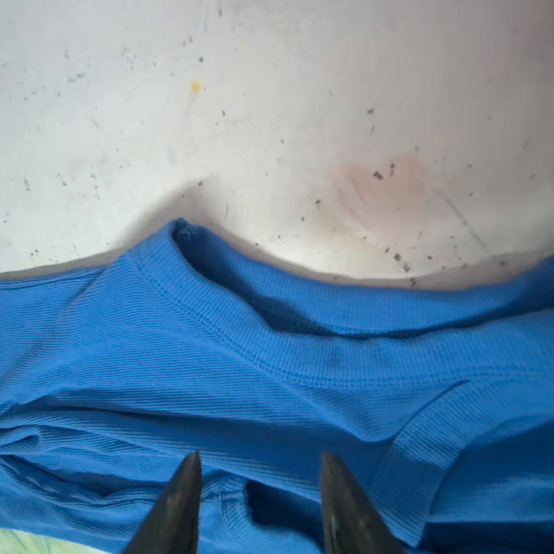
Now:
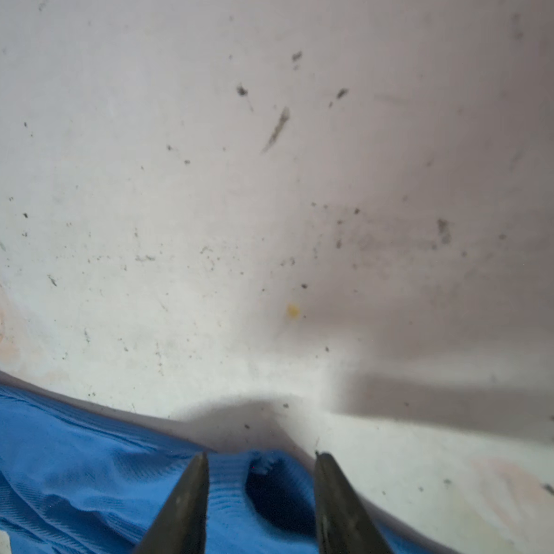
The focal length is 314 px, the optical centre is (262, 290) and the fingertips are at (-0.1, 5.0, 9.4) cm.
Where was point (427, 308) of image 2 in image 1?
[284, 48]
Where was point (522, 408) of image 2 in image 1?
[351, 111]
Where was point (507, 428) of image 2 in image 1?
[345, 133]
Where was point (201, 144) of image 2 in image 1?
out of view
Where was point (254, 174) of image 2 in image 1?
out of view
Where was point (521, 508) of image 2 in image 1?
[365, 202]
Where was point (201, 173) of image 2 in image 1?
out of view
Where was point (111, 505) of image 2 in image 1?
[59, 377]
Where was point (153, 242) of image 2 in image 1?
[81, 58]
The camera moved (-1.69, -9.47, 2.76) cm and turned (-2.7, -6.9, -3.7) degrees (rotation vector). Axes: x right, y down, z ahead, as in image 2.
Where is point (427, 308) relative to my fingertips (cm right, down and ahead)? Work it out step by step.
Match in image 1: (284, 48)
Lens distortion: small
Corrected for the turn = (284, 48) rotated by (2.7, 6.9, 3.7) degrees = (341, 22)
Shift in y = 22 − 308 = -286 px
Pixels from centre = 22 − 290 = -268 px
Depth = (focal length × move down − pixels from centre × move ahead) ÷ shift = (314 × (-9.47) − (-268) × 2.76) ÷ (-286) = (-2973.58 − (-739.68)) ÷ (-286) = -2233.9 ÷ (-286) = 7.8 cm
Right of the camera = (x − centre x) × depth ÷ focal length = (427 − 262) × 7.8 ÷ 314 = 4.1 cm
Down from the camera = (y − centre y) × depth ÷ focal length = (308 − 290) × 7.8 ÷ 314 = 0.4 cm
From the fingertips = (right, down, depth) − fingertips = (4.1, 0.4, 7.8) − (-0.1, 5.0, 9.4) = (4.2, -4.6, -1.6) cm
Is that point where the fingertips would close? no
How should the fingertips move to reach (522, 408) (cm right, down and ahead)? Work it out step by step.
Match in image 1: (351, 111)
Lens distortion: small
Corrected for the turn = (351, 111) rotated by (2.7, 6.9, 3.7) degrees = (410, 90)
Shift in y = 90 − 408 = -318 px
Pixels from centre = 90 − 290 = -200 px
Depth = (focal length × move down − pixels from centre × move ahead) ÷ shift = (314 × (-9.47) − (-200) × 2.76) ÷ (-318) = (-2973.58 − (-552)) ÷ (-318) = -2421.58 ÷ (-318) = 7.6 cm
Right of the camera ≈ 6.3 cm
Down from the camera ≈ 2.7 cm
From the fingertips = (right, down, depth) − fingertips = (6.3, 2.7, 7.6) − (-0.1, 5.0, 9.4) = (6.4, -2.3, -1.8) cm
Is that point where the fingertips would close? no
